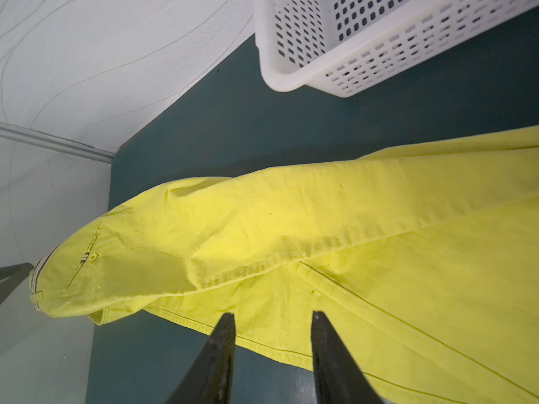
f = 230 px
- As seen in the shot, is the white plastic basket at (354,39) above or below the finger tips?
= above
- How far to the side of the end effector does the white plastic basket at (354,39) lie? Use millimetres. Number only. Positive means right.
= 61
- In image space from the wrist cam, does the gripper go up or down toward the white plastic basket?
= up
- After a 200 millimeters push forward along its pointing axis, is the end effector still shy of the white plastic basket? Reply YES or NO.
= NO
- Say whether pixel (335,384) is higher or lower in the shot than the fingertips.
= lower
